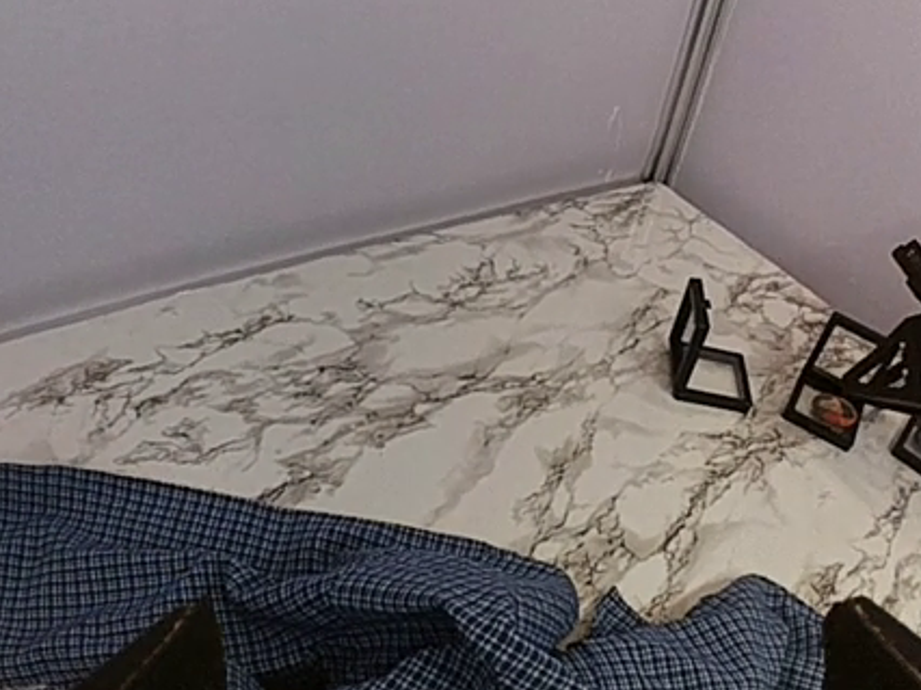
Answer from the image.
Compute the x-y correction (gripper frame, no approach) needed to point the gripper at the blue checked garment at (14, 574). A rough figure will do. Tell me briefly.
Move 299 mm left and 214 mm down.
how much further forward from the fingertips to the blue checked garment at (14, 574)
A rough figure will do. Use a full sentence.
The forward distance from the fingertips along the gripper's axis to the blue checked garment is 168 mm.
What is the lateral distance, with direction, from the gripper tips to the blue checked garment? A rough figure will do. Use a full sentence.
With respect to the gripper tips, the lateral displacement of the blue checked garment is 299 mm left.
